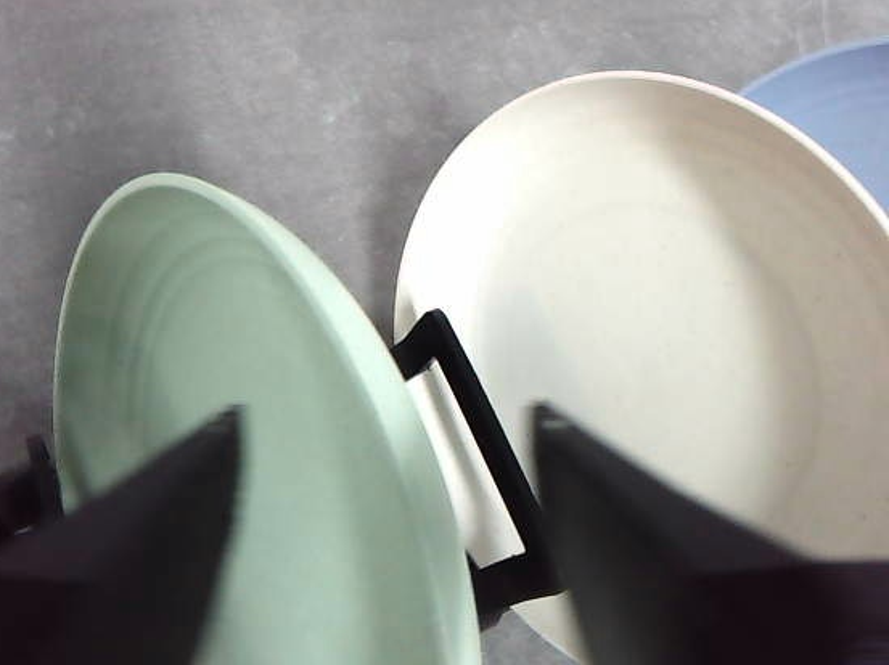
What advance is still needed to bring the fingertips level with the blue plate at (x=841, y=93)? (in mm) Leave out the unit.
215
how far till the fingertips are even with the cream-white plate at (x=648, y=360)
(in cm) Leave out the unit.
10.9
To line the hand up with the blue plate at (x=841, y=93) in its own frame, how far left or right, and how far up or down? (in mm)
199 right / 36 up
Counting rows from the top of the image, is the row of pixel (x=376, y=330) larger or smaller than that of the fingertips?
smaller
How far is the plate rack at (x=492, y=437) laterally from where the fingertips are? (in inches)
1.5 right
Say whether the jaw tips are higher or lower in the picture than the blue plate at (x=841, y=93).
lower
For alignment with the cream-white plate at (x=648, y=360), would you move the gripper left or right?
right
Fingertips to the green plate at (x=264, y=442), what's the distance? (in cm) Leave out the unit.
7.2
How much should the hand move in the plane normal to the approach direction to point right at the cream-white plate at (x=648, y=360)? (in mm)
89 right / 41 down
